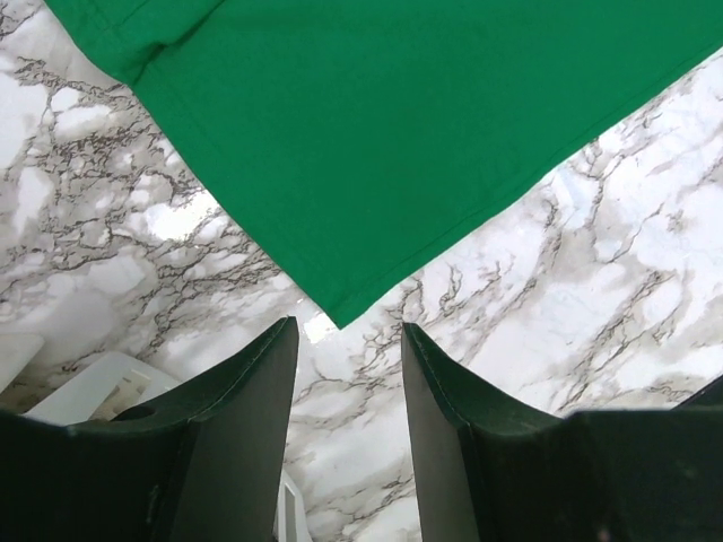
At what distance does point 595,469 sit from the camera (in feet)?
0.100

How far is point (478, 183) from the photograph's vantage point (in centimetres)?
28.3

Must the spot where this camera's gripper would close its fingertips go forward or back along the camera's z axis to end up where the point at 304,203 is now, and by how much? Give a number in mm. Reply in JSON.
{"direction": "forward", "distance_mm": 126}

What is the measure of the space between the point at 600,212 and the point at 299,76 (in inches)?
8.52

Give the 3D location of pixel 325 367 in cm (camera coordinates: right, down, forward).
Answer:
(-2.7, 6.4, 31.1)

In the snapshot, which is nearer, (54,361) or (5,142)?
(5,142)

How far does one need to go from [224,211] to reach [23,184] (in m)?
0.114

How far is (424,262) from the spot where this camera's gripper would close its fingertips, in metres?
0.155

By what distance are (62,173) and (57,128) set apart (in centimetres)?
2.5

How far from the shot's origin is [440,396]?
83 mm

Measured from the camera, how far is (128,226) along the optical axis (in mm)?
268

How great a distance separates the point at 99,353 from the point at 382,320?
0.189 m

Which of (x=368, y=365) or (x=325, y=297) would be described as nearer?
(x=325, y=297)

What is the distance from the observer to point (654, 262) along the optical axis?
317mm

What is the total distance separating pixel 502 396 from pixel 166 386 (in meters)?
0.245

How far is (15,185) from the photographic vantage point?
0.254 meters

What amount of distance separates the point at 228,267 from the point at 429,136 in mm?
151

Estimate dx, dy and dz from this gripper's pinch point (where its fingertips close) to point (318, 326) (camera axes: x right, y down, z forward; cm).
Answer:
(-2.5, 1.6, 15.2)

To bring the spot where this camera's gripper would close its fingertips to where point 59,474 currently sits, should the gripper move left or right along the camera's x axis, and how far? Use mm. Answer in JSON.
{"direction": "left", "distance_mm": 22}

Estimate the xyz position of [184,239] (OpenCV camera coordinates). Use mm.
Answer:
(-112, -23, 275)

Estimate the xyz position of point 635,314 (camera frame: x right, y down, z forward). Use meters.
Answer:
(0.202, 0.028, 0.327)

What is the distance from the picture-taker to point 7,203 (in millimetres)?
257

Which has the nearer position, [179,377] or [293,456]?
[179,377]

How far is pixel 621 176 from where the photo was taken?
0.968ft

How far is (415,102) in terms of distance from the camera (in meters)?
0.265
